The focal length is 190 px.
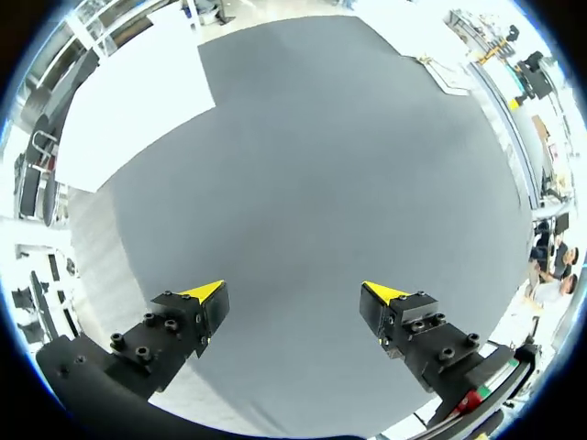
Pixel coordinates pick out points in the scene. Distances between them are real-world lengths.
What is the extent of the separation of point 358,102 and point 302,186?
233mm

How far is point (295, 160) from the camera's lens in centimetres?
32.1

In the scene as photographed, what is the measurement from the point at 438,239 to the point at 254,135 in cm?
42.1

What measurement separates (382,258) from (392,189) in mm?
128

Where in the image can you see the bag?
(446,76)

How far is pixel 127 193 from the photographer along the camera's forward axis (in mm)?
295

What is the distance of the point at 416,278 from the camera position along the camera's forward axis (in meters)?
0.31

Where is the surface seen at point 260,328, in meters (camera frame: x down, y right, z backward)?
(0.185, -0.054, -0.287)

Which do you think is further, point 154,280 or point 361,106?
point 361,106

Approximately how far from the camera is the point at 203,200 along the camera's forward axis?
0.30m

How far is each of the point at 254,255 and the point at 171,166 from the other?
0.761ft

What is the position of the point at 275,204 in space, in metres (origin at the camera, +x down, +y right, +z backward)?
(-0.022, -0.028, -0.311)

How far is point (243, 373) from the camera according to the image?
27.2cm

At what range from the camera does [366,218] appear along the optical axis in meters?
0.32

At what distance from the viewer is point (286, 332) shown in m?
0.29

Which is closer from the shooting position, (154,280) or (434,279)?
(154,280)

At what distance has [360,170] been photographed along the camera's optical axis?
32.6 centimetres
